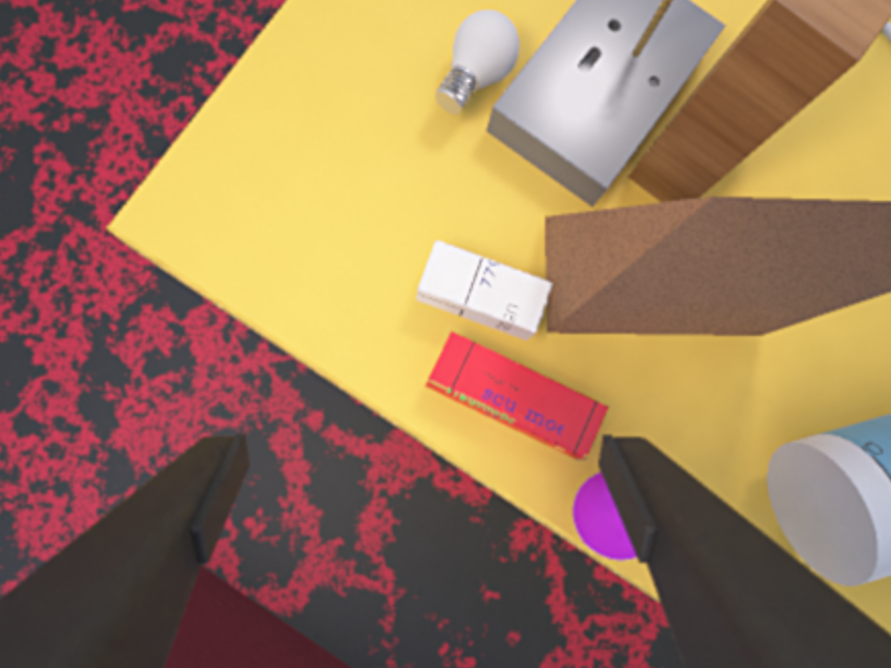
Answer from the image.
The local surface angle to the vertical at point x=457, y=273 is 90°.
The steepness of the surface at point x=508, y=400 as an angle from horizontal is 0°.
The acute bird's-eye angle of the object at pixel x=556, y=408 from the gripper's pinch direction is 26°.
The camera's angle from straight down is 13°.
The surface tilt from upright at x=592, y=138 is 90°.
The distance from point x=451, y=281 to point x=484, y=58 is 11.7 centimetres.
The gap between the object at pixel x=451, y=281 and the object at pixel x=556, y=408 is 1.3 centimetres.
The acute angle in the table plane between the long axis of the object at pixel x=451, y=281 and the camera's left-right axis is 20°.
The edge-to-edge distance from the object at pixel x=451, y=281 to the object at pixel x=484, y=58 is 7.3 centimetres.
